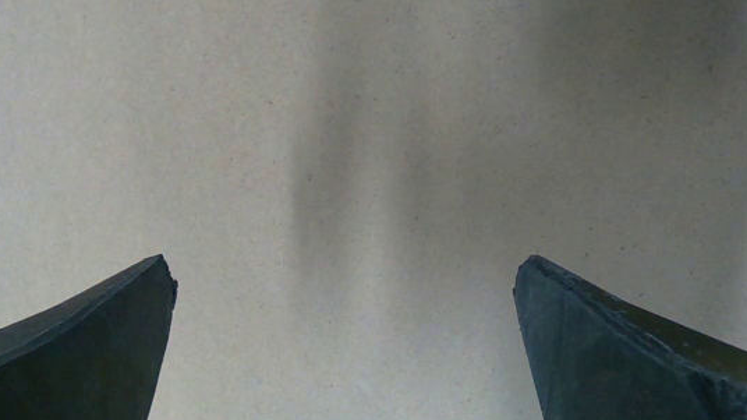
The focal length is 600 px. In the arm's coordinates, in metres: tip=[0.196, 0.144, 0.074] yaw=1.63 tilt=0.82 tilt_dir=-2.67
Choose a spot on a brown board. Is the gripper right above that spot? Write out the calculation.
Brown board: pixel (342, 77)
Going straight down, the gripper lands at: (423, 221)
Offset right in the image ≈ -0.030 m
Offset up in the image ≈ 0.051 m
Image right, in the arm's axes = (cos(yaw), sin(yaw)) = (cos(1.63), sin(1.63)) = (-0.059, 0.998)
Image up, in the arm's axes = (-sin(yaw), cos(yaw)) = (-0.998, -0.059)
Move = offset right * image right + offset up * image up = -0.030 * (-0.059, 0.998) + 0.051 * (-0.998, -0.059) = (-0.049, -0.033) m
Target = tip + move = (0.196, 0.144) + (-0.049, -0.033) = (0.147, 0.111) m
Length of the move = sqrt((-0.049)^2 + (-0.033)^2) = 0.059 m
Lined up (within 0.02 m)? 0.059 >= 0.02, so no
